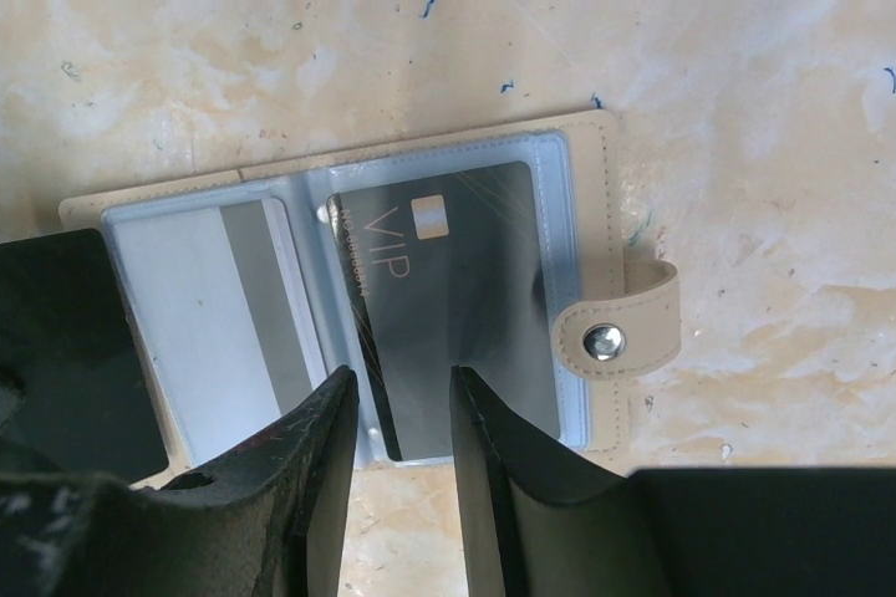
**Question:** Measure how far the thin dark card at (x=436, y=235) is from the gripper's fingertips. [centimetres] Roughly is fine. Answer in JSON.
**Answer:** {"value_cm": 4}

